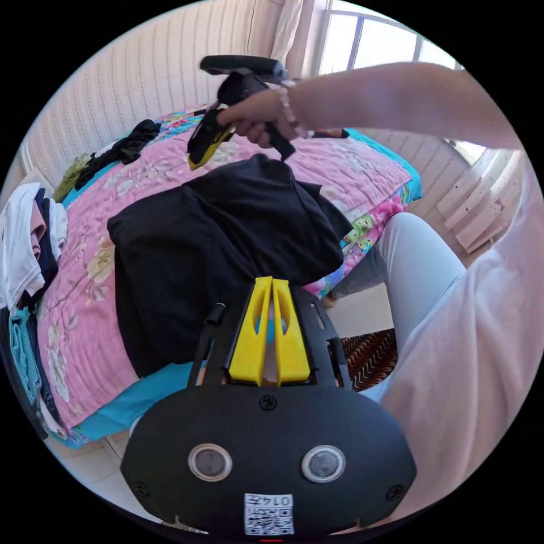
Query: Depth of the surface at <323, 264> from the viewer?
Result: That's 24.6 centimeters.
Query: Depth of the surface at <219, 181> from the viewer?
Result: That's 25.5 centimeters.
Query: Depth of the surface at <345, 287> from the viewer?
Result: That's 63.2 centimeters.
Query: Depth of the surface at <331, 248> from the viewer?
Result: That's 24.1 centimeters.
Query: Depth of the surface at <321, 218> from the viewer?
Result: That's 24.5 centimeters.
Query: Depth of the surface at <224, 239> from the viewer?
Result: That's 22.7 centimeters.
